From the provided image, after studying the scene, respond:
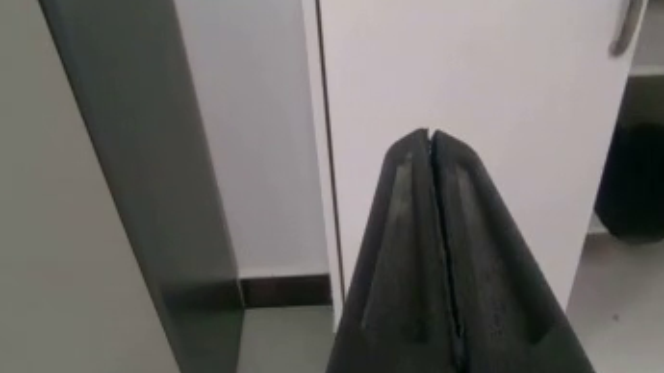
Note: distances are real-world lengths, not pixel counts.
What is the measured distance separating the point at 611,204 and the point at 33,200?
0.54 meters

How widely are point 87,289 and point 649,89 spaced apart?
2.146 ft

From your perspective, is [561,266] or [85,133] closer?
[85,133]

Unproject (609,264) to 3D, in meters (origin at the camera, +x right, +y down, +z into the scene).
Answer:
(0.371, 0.105, 0.840)

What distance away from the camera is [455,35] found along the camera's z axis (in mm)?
432

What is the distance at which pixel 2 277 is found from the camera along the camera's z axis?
23.43 inches

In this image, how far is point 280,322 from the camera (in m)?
0.99

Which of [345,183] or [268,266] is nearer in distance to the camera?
[345,183]

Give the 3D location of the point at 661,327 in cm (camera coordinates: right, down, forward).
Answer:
(40.7, 17.5, 77.2)

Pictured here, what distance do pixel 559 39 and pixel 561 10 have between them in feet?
0.07

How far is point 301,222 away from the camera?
89.7 cm

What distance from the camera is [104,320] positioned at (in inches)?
24.94

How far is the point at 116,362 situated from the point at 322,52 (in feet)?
1.38

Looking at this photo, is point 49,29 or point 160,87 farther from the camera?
point 160,87

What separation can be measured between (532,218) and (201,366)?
417 mm

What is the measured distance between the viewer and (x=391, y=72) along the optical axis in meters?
0.45

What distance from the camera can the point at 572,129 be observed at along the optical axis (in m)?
0.49

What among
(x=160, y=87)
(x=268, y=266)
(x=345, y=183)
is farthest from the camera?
(x=268, y=266)

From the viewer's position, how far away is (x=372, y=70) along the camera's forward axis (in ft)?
1.48

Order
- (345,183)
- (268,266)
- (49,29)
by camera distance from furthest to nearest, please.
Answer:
(268,266) → (345,183) → (49,29)

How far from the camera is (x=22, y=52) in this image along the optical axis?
0.44 metres

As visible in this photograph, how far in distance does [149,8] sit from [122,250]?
22.1 centimetres

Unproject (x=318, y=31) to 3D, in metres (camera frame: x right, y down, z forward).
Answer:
(-0.009, -0.103, 0.430)
